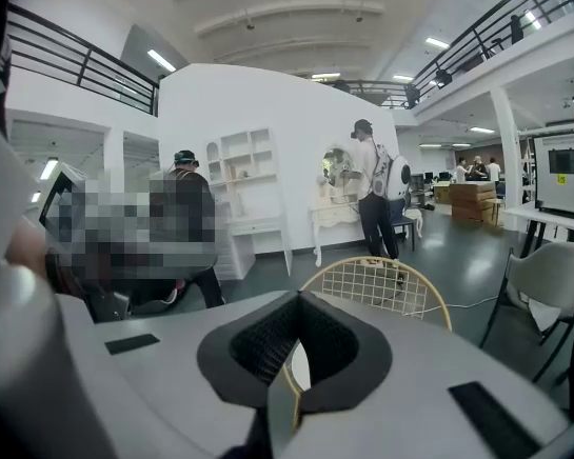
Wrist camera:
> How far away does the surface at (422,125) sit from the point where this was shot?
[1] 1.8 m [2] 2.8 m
[2]
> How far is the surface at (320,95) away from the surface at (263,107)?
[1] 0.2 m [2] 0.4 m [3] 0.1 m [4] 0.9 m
[4]
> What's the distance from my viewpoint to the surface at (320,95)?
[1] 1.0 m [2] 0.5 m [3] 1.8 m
[3]
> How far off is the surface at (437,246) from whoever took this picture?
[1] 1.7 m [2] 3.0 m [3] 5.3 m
[1]
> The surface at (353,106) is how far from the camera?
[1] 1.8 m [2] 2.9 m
[1]
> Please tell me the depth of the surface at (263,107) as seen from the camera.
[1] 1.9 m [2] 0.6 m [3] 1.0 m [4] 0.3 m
[1]
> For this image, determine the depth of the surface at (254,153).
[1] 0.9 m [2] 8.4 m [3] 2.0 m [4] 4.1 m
[3]
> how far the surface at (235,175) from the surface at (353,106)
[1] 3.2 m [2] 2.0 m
[2]
